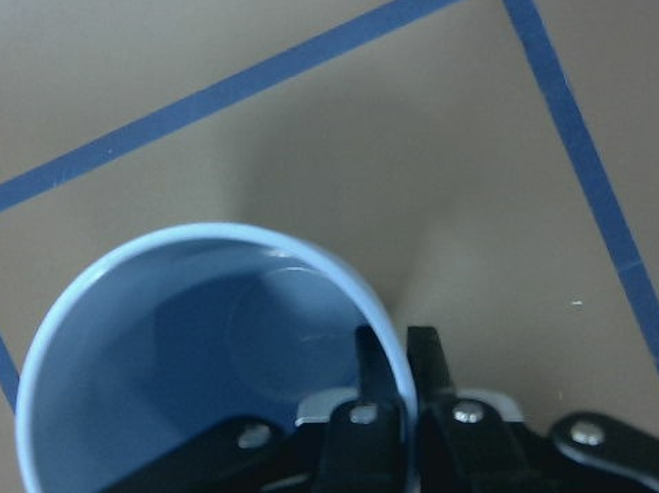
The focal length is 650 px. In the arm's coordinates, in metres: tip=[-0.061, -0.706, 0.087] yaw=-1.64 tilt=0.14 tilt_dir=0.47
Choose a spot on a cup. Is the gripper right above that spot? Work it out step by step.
Cup: pixel (196, 325)
Spot straight below the gripper: (399, 368)
Offset right in the picture ~ -0.064 m
Offset up in the picture ~ 0.000 m
Picture right, in the arm's axes = (cos(yaw), sin(yaw)) = (cos(-1.64), sin(-1.64)) = (-0.069, -0.998)
Picture up, in the arm's axes = (-sin(yaw), cos(yaw)) = (0.998, -0.069)
Move = offset right * picture right + offset up * picture up = -0.064 * (-0.069, -0.998) + 0.000 * (0.998, -0.069) = (0.004, 0.064) m
Target = tip + move = (-0.061, -0.706) + (0.004, 0.064) = (-0.057, -0.642) m
Length of the move = sqrt(0.004**2 + 0.064**2) = 0.064 m
Lined up (within 0.02 m)? 0.064 >= 0.02, so no
